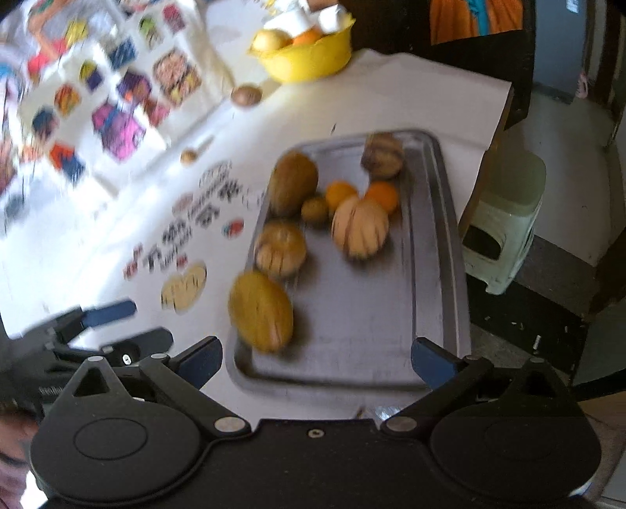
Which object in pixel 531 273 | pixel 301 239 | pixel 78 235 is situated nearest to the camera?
pixel 301 239

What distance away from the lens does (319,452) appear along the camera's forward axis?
0.048 metres

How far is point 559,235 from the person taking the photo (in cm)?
80.6

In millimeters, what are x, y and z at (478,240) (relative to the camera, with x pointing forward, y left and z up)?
(690, -431, 77)

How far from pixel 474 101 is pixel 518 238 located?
15.67 inches

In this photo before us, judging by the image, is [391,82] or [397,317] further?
[391,82]

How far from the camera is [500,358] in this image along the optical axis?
28.18 inches

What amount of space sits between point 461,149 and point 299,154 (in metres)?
0.193

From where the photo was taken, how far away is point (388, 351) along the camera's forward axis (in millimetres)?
223

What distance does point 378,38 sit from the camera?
1.825 feet

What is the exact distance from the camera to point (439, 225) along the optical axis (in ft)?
0.837

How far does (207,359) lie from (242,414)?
16.3 centimetres

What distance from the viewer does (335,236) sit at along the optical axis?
0.255m

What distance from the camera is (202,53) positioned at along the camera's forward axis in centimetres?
40.5

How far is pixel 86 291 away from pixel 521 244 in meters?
0.949

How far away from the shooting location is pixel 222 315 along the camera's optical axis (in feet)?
0.951

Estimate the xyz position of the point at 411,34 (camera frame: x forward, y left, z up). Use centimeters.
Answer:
(59.1, -26.8, 65.9)

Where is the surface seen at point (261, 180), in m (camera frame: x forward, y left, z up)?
(0.374, 0.073, 0.119)

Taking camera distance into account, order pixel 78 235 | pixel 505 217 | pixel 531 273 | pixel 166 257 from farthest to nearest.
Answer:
pixel 531 273, pixel 505 217, pixel 78 235, pixel 166 257

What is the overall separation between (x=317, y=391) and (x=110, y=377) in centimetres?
18.3

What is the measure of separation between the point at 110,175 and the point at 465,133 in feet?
1.802

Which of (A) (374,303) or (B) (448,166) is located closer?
(A) (374,303)

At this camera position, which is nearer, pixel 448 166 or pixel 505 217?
pixel 448 166
